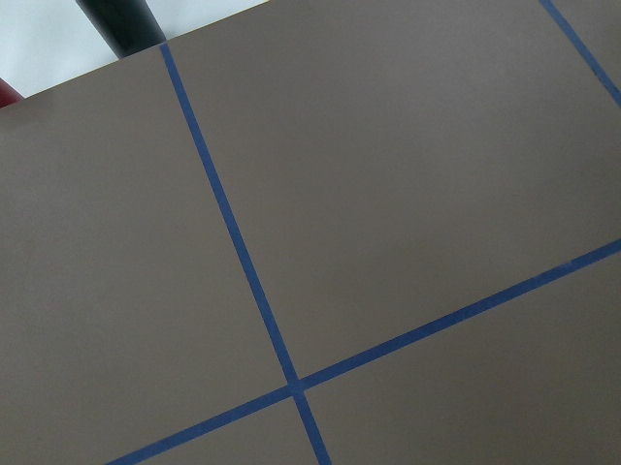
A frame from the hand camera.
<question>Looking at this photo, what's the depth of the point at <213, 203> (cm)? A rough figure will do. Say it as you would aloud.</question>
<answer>Forty-five centimetres.</answer>
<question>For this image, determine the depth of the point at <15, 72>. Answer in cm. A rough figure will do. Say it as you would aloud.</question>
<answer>Fifty-six centimetres.</answer>
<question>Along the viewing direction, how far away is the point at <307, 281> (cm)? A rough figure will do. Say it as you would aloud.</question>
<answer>Forty-two centimetres.</answer>
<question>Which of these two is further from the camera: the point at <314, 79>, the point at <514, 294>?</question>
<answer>The point at <314, 79>.</answer>
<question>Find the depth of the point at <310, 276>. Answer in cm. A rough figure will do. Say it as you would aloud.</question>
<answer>Forty-two centimetres.</answer>
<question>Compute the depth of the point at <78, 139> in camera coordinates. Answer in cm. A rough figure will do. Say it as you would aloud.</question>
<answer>Forty-eight centimetres.</answer>
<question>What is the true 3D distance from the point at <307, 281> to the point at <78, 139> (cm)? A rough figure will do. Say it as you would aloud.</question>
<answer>Twenty-nine centimetres.</answer>
